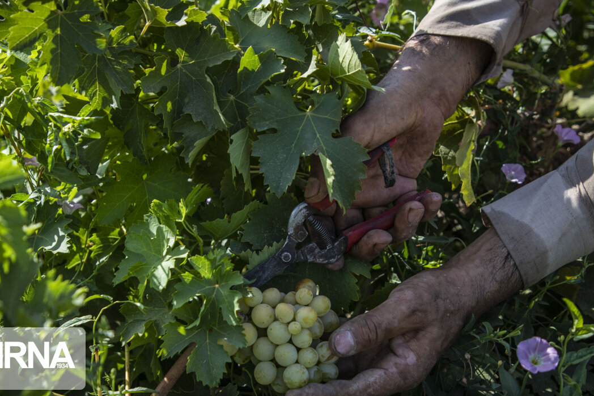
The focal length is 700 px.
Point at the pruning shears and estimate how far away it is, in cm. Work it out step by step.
Position in the image: (321, 234)
Endpoints: (251, 283), (428, 189)
Size in the image = sqrt((428 - 251)**2 + (283 - 189)**2) = 200 px
Real size ~ 19.5 cm
Distance from the camera = focal length * real size / size in the image = 700 * 19.5 / 200 = 68.2 cm
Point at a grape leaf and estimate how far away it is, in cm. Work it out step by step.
Position in the image: (305, 142)
Endpoints: (254, 106), (359, 182)
Size in the image = sqrt((359 - 254)**2 + (182 - 106)**2) = 130 px
Real size ~ 11.7 cm
Distance from the camera = focal length * real size / size in the image = 700 * 11.7 / 130 = 63.0 cm
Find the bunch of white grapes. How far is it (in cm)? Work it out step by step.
Position in the image: (288, 337)
Endpoints: (280, 291), (295, 387)
Size in the image = sqrt((295 - 280)**2 + (387 - 291)**2) = 97 px
Real size ~ 8.7 cm
Distance from the camera = focal length * real size / size in the image = 700 * 8.7 / 97 = 62.8 cm
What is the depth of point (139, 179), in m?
0.718
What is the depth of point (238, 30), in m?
0.659
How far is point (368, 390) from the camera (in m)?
0.640
